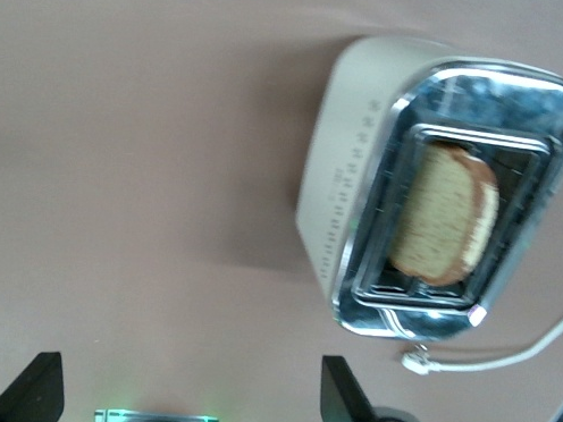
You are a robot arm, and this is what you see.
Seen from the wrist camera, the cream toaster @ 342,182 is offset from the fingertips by 11.4 centimeters to the right.
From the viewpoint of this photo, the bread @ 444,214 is 32.1 centimeters away.
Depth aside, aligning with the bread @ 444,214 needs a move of 17.3 centimeters to the right and 3.4 centimeters up.
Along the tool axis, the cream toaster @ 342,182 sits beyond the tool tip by 22.5 centimeters.
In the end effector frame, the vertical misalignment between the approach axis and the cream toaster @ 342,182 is 5.4 centimeters up.
